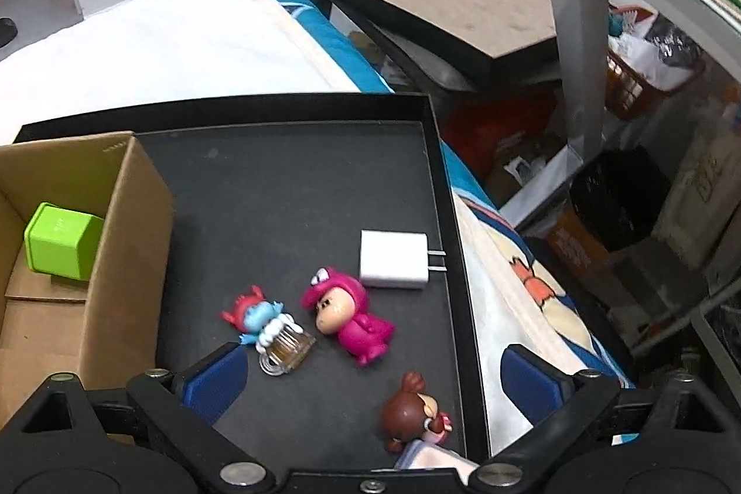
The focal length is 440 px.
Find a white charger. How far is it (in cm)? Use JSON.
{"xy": [394, 259], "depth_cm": 30.3}
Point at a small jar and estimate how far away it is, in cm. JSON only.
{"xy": [273, 331], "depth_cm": 26.9}
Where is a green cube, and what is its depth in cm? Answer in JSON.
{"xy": [62, 241], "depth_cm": 24.7}
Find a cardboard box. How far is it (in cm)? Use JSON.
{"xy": [126, 267], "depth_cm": 22.8}
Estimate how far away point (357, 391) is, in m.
0.275
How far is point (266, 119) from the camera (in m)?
0.376
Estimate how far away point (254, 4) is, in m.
0.502
